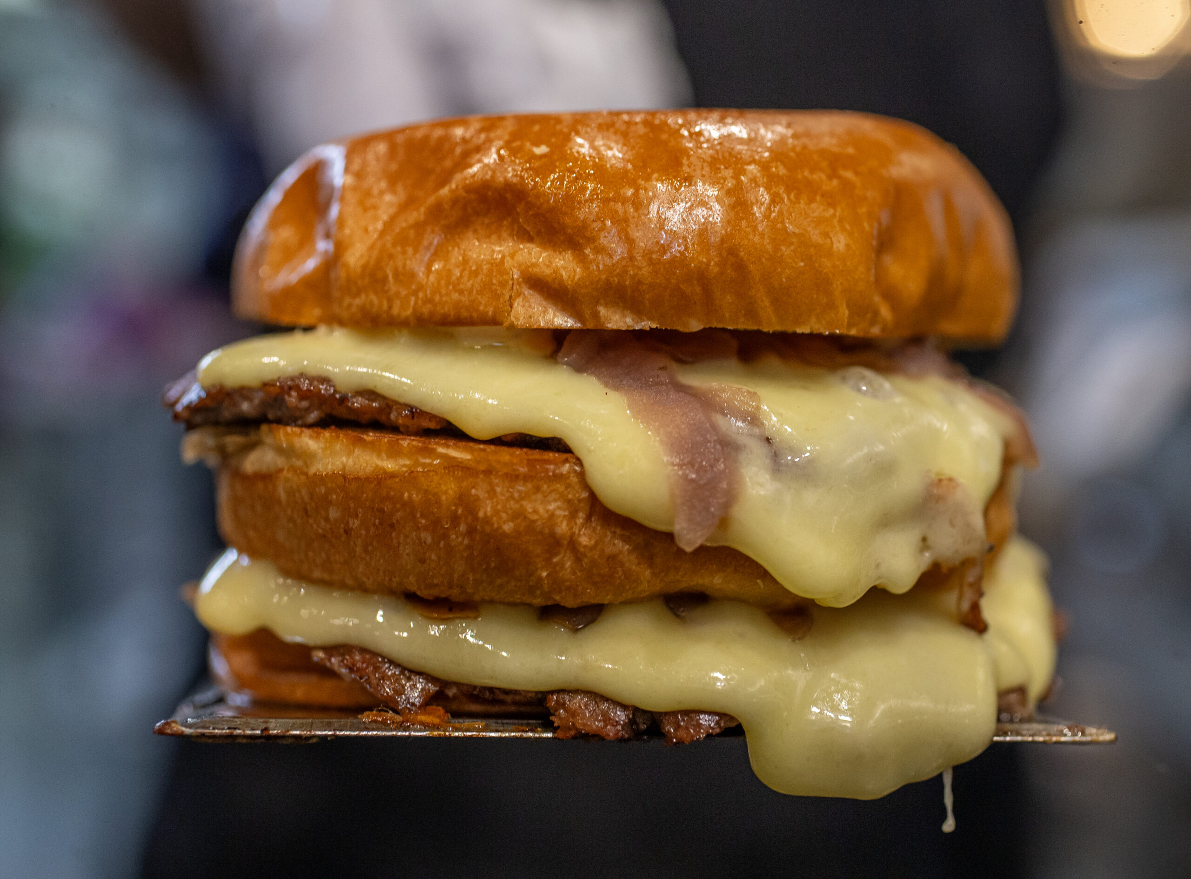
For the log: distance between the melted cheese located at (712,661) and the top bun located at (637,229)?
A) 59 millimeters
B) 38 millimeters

A

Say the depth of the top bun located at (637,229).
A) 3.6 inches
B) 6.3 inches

B

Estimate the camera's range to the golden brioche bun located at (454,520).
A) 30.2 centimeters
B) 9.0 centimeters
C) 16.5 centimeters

C

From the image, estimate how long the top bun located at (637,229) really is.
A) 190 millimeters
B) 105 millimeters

B

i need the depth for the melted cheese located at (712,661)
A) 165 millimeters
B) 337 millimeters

A

